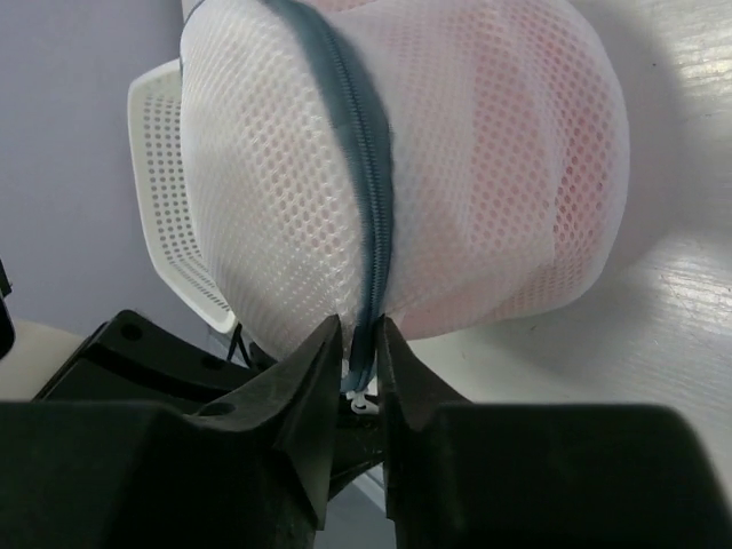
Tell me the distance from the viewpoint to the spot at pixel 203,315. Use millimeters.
455mm.
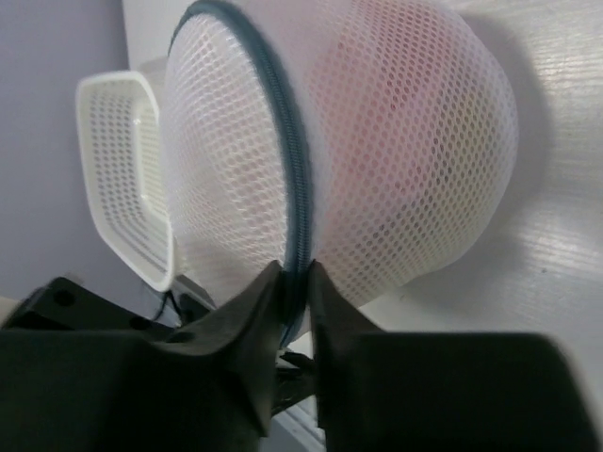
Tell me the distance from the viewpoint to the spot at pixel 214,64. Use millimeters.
145mm.
